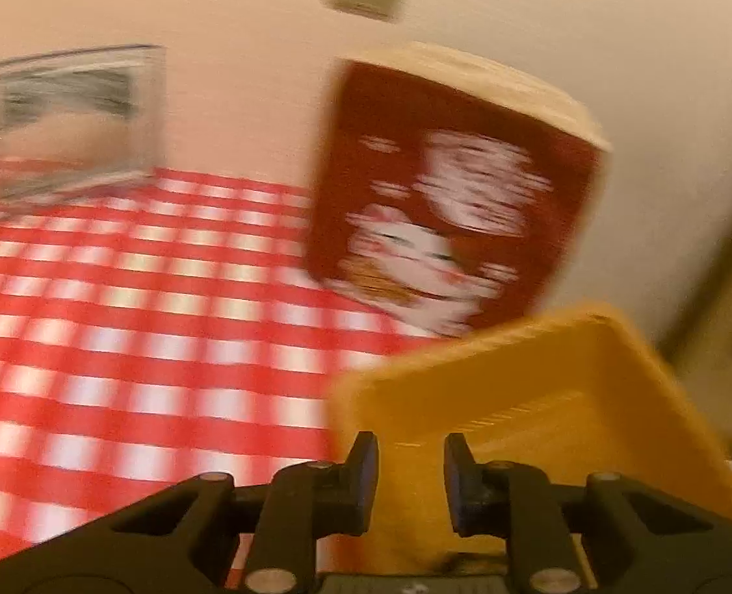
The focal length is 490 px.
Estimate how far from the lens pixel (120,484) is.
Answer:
The camera is 25.5 cm from pixel (120,484).
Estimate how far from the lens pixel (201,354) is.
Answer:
The camera is 35.9 cm from pixel (201,354).
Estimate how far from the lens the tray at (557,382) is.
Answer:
The camera is 32.9 cm from the tray at (557,382).
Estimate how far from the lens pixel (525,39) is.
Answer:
The camera is 51.9 cm from pixel (525,39).
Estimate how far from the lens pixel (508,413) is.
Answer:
The camera is 33.3 cm from pixel (508,413).
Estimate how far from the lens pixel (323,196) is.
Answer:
The camera is 41.8 cm from pixel (323,196).
